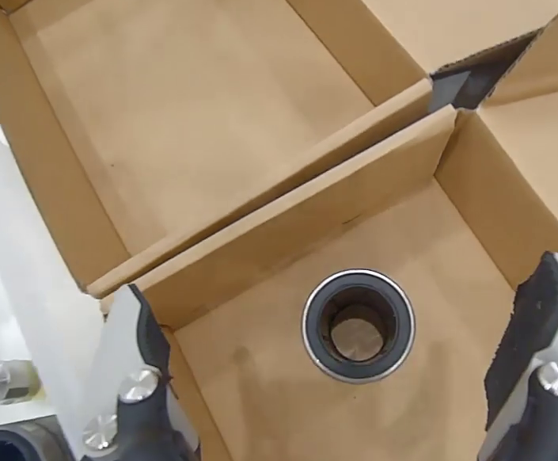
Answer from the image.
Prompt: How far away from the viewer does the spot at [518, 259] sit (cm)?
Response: I'd say 20.1 cm.

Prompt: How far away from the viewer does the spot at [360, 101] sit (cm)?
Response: I'd say 27.9 cm.

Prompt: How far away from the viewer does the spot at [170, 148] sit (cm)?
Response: I'd say 29.9 cm.

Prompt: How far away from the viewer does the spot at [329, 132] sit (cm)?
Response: I'd say 27.6 cm.

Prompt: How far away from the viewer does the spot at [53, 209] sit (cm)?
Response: I'd say 23.4 cm.

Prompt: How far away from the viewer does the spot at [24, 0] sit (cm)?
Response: I'd say 37.6 cm.

